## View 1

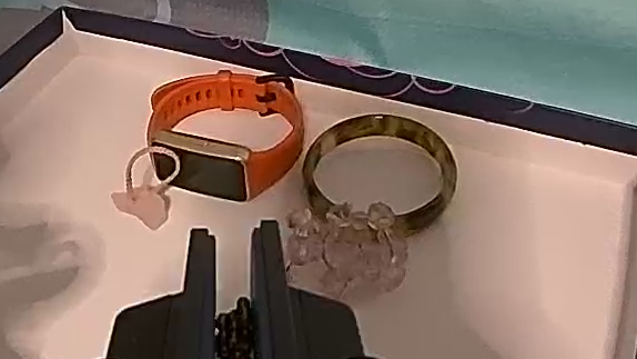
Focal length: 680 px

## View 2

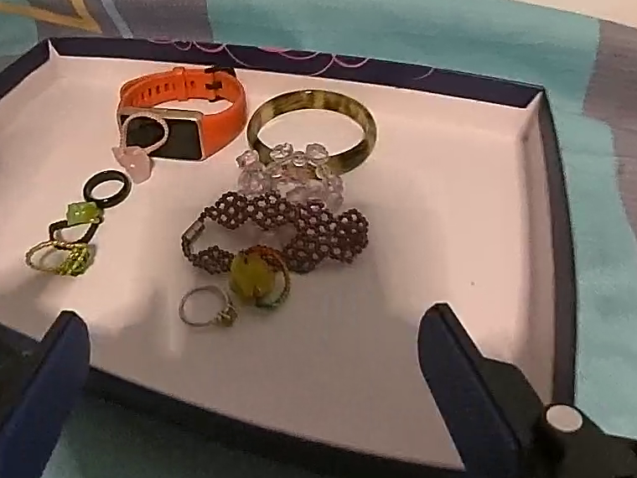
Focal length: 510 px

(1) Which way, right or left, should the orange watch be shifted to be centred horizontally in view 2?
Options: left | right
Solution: right
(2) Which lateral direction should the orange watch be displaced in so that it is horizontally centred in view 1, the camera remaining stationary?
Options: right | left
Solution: right
